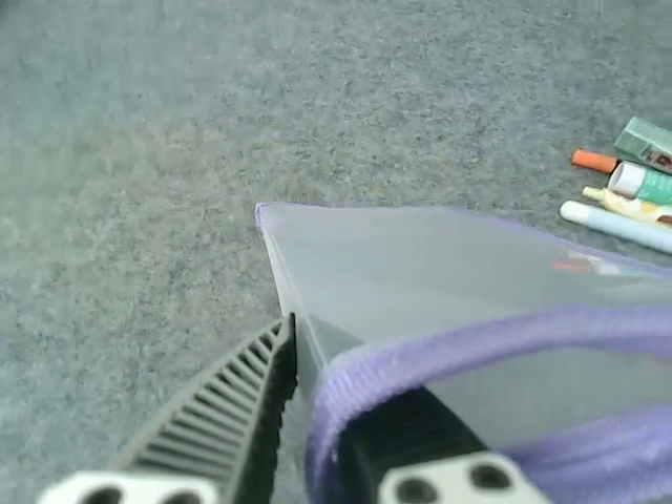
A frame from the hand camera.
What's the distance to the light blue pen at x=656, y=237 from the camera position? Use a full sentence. Along the camera's viewing axis, the light blue pen at x=656, y=237 is 0.290 m out.
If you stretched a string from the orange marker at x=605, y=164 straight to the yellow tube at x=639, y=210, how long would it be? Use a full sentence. The orange marker at x=605, y=164 and the yellow tube at x=639, y=210 are 0.038 m apart.
